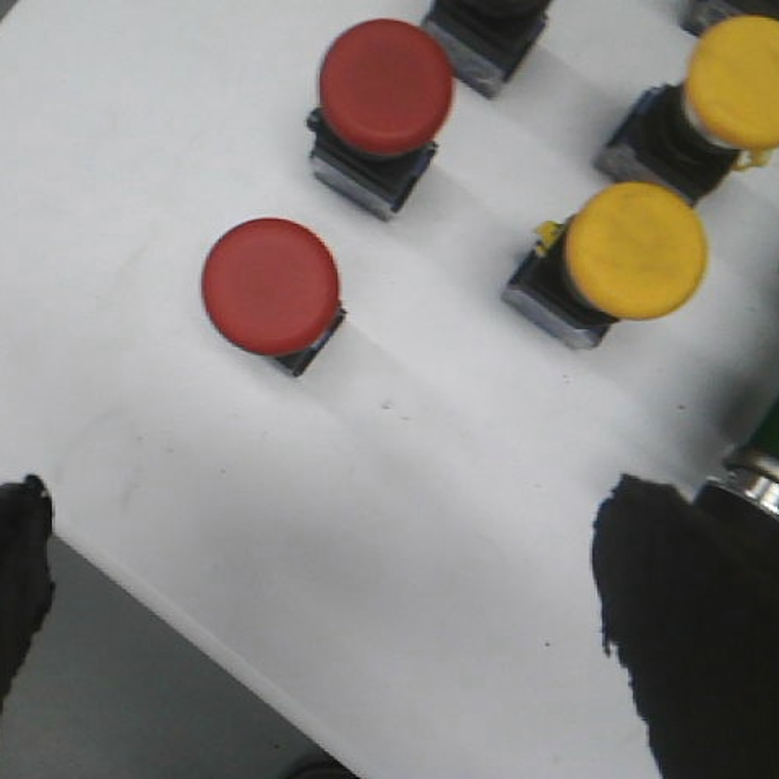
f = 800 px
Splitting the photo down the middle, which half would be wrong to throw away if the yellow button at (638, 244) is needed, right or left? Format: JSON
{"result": "right"}
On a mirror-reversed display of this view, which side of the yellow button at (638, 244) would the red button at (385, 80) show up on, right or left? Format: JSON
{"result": "right"}
